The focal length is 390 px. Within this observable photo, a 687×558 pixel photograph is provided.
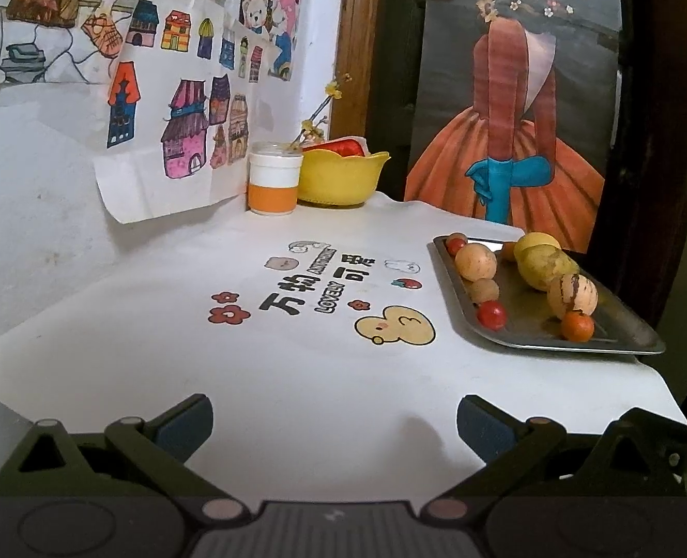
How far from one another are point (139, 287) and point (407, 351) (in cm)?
22.7

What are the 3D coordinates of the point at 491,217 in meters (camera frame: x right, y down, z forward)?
(0.421, -0.178, 1.029)

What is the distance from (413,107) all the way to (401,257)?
2.197ft

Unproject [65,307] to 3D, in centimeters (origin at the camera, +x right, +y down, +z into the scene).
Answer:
(-21.6, 1.9, 24.1)

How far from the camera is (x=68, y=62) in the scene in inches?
8.02

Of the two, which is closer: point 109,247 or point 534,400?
point 534,400

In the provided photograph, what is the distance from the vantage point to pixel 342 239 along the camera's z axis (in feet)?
1.644

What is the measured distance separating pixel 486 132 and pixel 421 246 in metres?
0.631

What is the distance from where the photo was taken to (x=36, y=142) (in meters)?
0.200

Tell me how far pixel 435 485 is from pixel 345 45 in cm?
83.1

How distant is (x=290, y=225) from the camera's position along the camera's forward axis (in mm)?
539

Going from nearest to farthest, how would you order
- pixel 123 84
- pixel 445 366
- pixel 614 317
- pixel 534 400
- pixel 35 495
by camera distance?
pixel 35 495 < pixel 534 400 < pixel 445 366 < pixel 123 84 < pixel 614 317

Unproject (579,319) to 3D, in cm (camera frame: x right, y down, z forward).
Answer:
(19.6, 3.1, 27.4)

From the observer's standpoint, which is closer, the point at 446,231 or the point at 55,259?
the point at 55,259

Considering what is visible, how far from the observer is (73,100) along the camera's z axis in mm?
223

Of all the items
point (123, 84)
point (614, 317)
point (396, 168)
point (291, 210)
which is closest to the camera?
point (123, 84)

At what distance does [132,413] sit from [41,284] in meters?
0.156

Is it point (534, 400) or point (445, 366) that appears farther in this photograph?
point (445, 366)

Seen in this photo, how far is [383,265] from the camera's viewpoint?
42.1 cm

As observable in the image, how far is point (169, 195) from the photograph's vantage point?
14.73 inches

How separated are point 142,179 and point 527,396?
0.374 meters

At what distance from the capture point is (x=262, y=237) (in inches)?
18.57

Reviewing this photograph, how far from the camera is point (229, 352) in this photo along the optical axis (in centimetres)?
22.8
